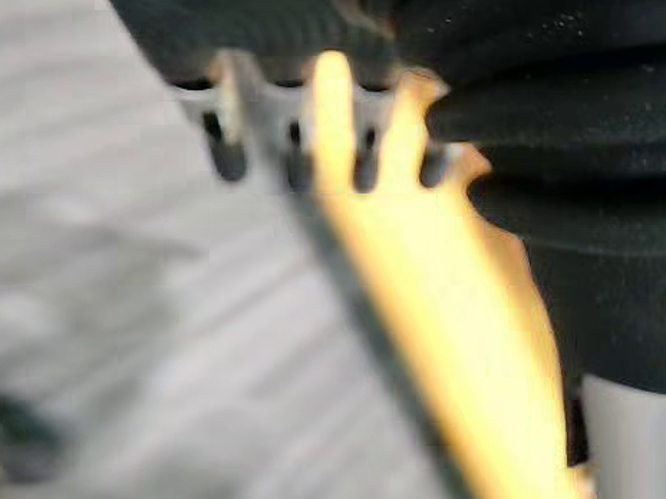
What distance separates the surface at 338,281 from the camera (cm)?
71.6 cm
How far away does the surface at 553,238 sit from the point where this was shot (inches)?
2.7 in
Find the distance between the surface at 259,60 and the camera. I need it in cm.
11.1 cm
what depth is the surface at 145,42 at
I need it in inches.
4.1 in
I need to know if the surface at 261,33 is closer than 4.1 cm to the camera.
No
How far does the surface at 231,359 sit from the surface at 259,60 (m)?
0.532 m
